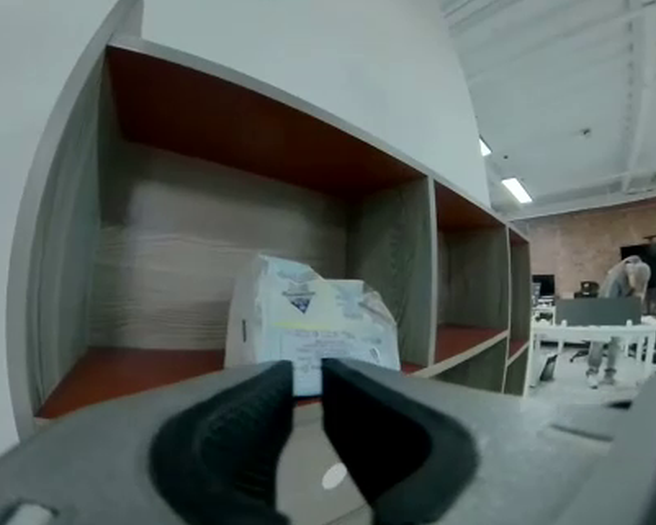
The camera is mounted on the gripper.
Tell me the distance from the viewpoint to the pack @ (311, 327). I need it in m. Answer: Depth: 0.162 m.
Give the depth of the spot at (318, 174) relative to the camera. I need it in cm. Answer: Close to 26.6 cm.
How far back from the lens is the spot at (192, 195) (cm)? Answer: 22.5 cm from the camera.
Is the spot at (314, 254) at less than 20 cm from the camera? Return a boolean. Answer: false
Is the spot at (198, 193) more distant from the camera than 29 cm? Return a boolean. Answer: false
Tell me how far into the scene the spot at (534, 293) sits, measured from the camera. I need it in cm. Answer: The spot at (534, 293) sits about 224.5 cm away.
